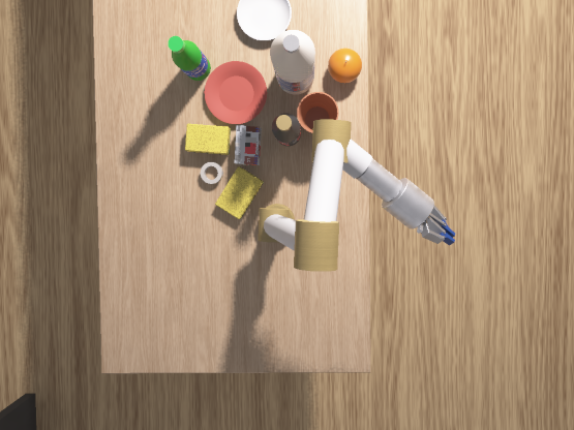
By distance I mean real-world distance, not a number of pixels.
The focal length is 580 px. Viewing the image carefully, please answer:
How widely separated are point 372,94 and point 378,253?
0.548 m

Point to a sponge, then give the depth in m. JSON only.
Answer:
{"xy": [208, 139], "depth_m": 1.335}

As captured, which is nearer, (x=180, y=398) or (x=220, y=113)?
(x=220, y=113)

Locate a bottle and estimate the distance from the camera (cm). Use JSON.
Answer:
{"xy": [189, 58], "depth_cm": 120.4}

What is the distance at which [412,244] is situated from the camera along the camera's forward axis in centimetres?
200.8

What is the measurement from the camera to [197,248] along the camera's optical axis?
1.388 meters

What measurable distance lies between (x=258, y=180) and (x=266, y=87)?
21.6cm

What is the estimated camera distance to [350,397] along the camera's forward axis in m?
2.042

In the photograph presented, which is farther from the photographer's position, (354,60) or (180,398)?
(180,398)

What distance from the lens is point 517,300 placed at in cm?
200.3

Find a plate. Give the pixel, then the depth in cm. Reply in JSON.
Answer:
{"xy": [235, 92], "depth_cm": 136.4}

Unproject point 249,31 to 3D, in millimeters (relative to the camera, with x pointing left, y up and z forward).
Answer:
(86, 425, 1345)

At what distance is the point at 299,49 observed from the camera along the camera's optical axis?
107.2 cm

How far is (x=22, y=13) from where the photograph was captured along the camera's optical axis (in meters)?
2.025

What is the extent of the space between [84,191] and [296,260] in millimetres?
1422

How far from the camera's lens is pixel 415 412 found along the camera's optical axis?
2035 mm

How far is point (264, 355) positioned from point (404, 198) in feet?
1.986

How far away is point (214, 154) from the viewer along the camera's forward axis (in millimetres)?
1376

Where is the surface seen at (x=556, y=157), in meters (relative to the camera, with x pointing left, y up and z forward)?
(-0.920, 0.196, 1.975)

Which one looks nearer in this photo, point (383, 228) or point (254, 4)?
point (254, 4)
